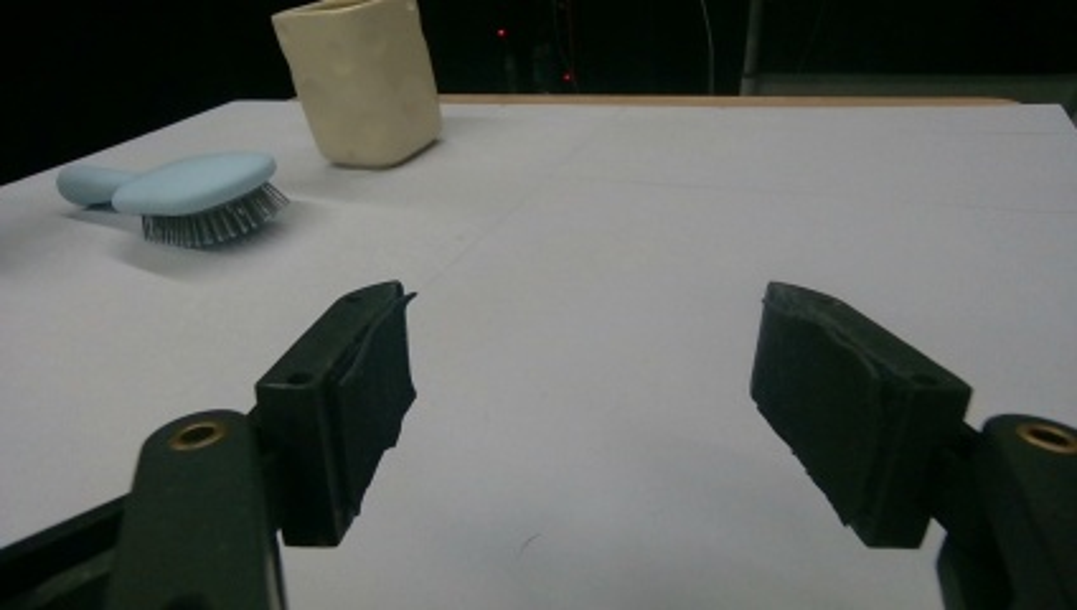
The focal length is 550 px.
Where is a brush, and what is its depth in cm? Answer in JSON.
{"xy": [204, 199], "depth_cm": 29.6}
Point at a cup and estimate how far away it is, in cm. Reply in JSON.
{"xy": [354, 44], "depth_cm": 35.4}
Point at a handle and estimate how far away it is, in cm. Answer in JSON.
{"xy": [87, 184], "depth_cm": 39.4}
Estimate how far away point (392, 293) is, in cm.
9.3
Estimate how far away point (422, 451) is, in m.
0.18
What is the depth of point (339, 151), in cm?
41.0
